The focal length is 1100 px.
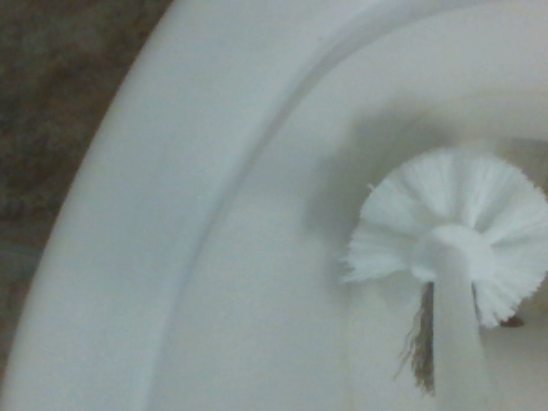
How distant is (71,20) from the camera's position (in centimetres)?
64.0

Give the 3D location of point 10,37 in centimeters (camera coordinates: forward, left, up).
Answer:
(64.0, 15.4, 9.8)

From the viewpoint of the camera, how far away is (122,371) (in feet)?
0.919

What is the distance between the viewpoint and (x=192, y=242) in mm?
281

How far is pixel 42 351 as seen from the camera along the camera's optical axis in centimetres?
28.0

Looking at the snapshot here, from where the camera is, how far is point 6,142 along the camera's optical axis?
634 millimetres

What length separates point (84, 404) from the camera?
0.280 metres

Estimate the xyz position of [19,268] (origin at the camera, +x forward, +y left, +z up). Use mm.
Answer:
(632, 147, -36)

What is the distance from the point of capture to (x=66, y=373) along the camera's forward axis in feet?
0.917

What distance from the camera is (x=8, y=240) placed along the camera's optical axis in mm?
632

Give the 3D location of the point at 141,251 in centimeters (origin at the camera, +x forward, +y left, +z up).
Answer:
(28.0, 3.4, -1.2)

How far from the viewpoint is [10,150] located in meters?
0.634
